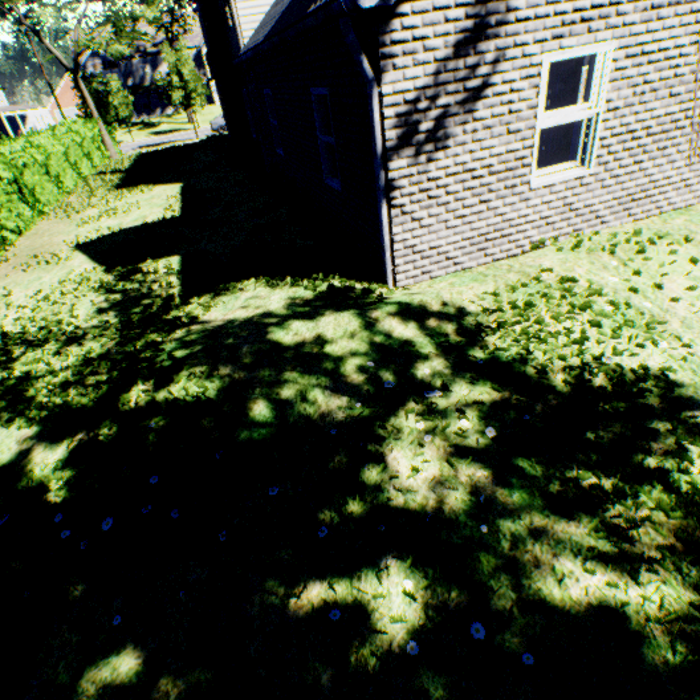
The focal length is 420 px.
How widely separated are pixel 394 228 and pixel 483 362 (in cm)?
224

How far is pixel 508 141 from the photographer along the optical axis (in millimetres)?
5540

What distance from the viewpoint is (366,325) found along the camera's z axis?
4.89 metres

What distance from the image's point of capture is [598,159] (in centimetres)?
616

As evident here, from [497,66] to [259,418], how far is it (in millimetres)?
4881

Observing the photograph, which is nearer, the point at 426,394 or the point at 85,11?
the point at 426,394

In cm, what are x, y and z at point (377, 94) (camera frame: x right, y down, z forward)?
(31, -292, 476)

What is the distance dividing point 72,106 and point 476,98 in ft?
284

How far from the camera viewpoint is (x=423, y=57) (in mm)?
4678

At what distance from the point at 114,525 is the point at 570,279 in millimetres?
5332

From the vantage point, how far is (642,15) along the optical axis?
5.28 m

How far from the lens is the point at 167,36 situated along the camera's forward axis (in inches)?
1650

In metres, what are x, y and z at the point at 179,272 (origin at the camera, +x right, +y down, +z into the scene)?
(-3.30, -1.51, 7.99)

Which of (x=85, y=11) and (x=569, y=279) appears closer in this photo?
(x=569, y=279)

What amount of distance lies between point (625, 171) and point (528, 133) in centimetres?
194

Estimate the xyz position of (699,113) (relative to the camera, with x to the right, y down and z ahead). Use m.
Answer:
(5.06, -3.45, 6.33)

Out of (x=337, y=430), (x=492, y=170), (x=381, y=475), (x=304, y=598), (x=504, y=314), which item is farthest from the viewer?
(x=492, y=170)

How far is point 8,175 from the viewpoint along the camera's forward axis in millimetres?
12437

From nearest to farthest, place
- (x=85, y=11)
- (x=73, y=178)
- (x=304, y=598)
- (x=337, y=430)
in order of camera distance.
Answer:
1. (x=304, y=598)
2. (x=337, y=430)
3. (x=73, y=178)
4. (x=85, y=11)

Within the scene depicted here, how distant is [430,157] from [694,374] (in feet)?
11.9

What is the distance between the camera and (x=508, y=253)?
6.48m

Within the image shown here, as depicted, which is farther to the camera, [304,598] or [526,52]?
[526,52]

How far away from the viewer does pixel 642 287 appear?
509cm
